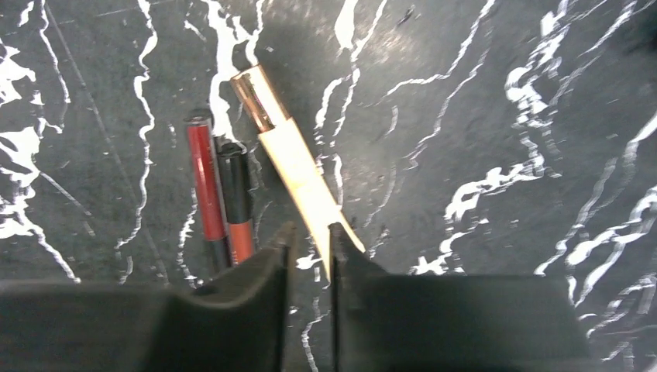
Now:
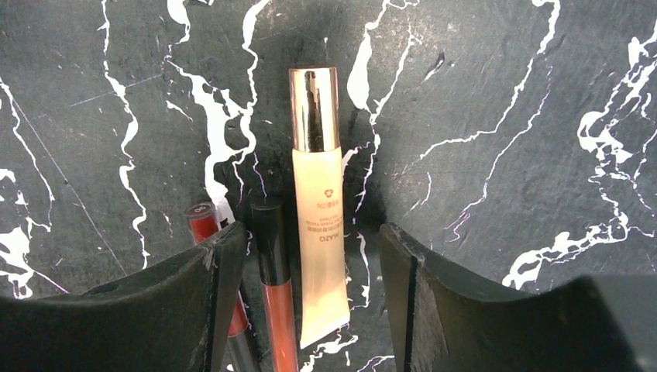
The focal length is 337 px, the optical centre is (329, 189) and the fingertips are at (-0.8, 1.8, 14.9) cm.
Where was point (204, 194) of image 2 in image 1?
[208, 109]
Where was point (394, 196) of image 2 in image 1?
[368, 124]
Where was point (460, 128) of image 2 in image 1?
[421, 71]
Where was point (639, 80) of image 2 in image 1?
[552, 45]
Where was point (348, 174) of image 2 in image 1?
[330, 103]
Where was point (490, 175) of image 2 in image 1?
[443, 113]
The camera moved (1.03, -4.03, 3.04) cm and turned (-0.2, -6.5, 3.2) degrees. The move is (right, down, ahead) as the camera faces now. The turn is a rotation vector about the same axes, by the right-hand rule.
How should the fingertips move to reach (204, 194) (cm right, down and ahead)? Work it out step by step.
Match in image 1: (208, 109)
Lens distortion: small
Corrected for the turn = (208, 109) rotated by (0.2, 6.5, -3.2) degrees = (245, 116)
Parallax in y = 116 - 194 = -78 px
Pixels from centre = 116 - 189 = -73 px
Depth = (focal length · move down - pixels from centre · move ahead) / parallax = (337 · (-4.03) - (-73) · 3.04) / (-78) = (-1358.11 - (-221.92)) / (-78) = -1136.19 / (-78) = 14.6 cm
Right of the camera = (x - centre x) · depth / focal length = (204 - 329) · 14.6 / 337 = -5.4 cm
Down from the camera = (y - centre y) · depth / focal length = (194 - 189) · 14.6 / 337 = 0.2 cm
From the fingertips = (right, down, depth) - fingertips = (-5.4, 0.2, 14.6) - (-0.8, 1.8, 14.9) = (-4.6, -1.6, -0.3) cm
Between the fingers? maybe
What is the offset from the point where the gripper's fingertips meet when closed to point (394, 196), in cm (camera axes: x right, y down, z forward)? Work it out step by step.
Match in image 1: (368, 124)
Lens distortion: small
Corrected for the turn = (368, 124) rotated by (0.2, 6.5, -3.2) degrees = (404, 118)
Parallax in y = 118 - 196 = -78 px
Pixels from centre = 118 - 189 = -71 px
Depth = (focal length · move down - pixels from centre · move ahead) / parallax = (337 · (-4.03) - (-71) · 3.04) / (-78) = (-1358.11 - (-215.84)) / (-78) = -1142.27 / (-78) = 14.6 cm
Right of the camera = (x - centre x) · depth / focal length = (394 - 329) · 14.6 / 337 = 2.8 cm
Down from the camera = (y - centre y) · depth / focal length = (196 - 189) · 14.6 / 337 = 0.3 cm
From the fingertips = (right, down, depth) - fingertips = (2.8, 0.3, 14.6) - (-0.8, 1.8, 14.9) = (3.6, -1.5, -0.3) cm
Between the fingers? maybe
